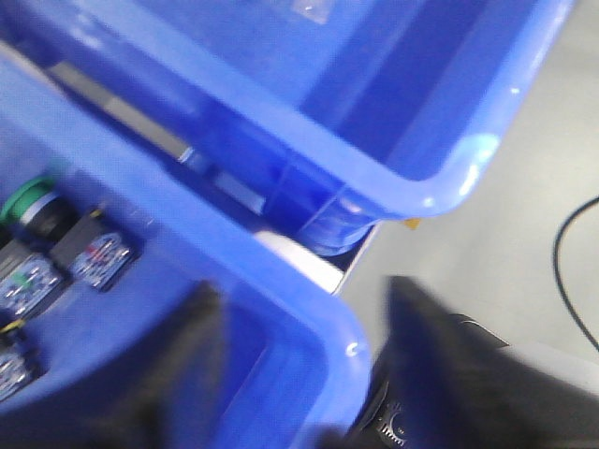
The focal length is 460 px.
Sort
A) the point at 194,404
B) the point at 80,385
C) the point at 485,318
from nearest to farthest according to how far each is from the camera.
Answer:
the point at 80,385
the point at 194,404
the point at 485,318

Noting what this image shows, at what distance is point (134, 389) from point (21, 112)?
0.447ft

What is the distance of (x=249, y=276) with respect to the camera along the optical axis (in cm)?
16.7

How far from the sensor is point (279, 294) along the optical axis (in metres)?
0.17

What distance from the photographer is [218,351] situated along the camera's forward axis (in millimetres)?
114

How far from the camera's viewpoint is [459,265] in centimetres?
122.2

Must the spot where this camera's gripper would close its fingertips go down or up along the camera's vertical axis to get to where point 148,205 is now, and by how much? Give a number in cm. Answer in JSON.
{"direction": "up", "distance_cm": 3.3}

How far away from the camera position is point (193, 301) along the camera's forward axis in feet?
0.33

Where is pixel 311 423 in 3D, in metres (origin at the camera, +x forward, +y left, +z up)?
(0.158, -0.004, -0.074)

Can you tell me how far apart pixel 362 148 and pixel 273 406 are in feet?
0.70

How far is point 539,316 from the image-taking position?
1.20 m

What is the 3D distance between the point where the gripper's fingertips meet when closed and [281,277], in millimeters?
53

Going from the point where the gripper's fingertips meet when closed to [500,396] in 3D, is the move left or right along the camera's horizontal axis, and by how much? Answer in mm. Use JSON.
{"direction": "right", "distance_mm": 28}

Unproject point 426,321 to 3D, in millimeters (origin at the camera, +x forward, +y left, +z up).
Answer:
(89, -24, -22)

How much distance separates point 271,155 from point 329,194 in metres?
0.03

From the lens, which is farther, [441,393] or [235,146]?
[235,146]

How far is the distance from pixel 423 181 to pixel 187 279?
0.601 feet

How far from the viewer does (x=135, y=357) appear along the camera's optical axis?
7.7 cm

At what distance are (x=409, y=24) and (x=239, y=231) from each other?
0.30 metres

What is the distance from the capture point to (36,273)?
26.9 centimetres

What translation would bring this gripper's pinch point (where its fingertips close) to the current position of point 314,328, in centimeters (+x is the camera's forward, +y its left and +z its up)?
(5.0, -0.6, -1.1)

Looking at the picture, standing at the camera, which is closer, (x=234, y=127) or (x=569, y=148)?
(x=234, y=127)

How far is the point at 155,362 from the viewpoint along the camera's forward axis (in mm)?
75

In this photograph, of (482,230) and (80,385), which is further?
(482,230)

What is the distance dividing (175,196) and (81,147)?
1.45 inches

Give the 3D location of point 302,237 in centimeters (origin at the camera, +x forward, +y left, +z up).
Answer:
(31.2, -0.2, -2.1)

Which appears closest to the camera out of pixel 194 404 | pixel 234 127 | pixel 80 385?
pixel 80 385
